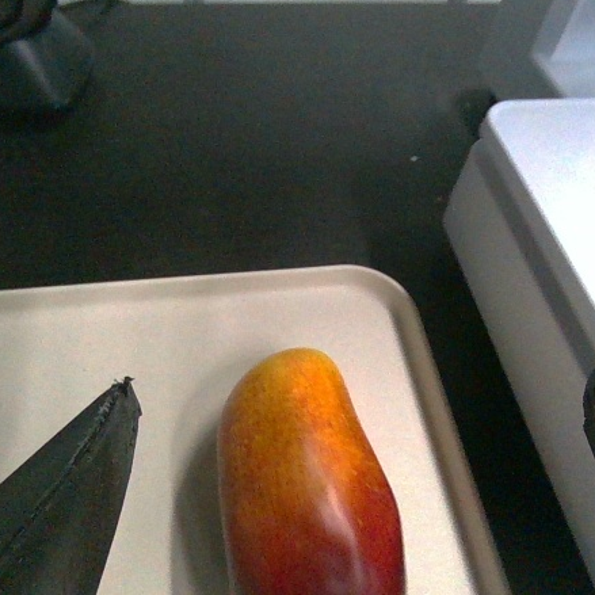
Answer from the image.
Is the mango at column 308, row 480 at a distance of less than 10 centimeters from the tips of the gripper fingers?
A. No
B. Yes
B
